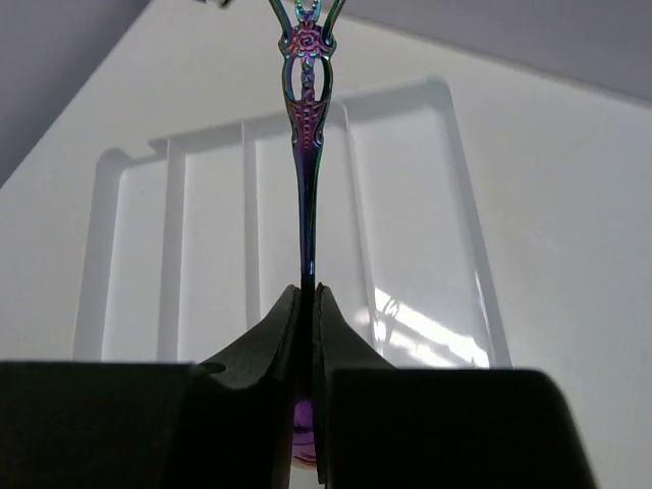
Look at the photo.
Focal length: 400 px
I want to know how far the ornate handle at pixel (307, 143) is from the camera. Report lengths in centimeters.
12.5 centimeters
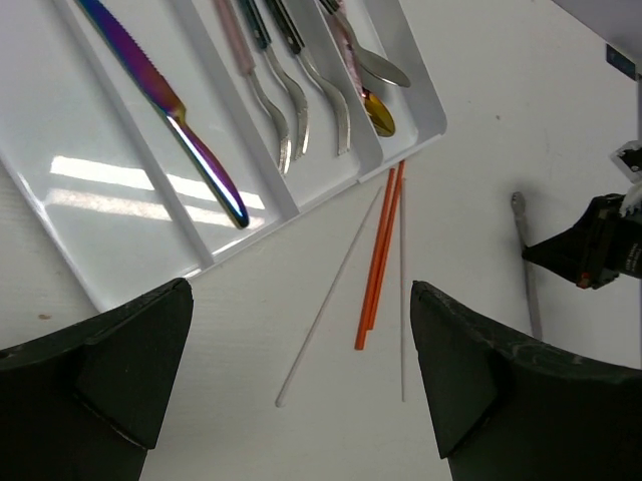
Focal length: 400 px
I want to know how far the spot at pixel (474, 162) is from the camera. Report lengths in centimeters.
47.9 centimeters
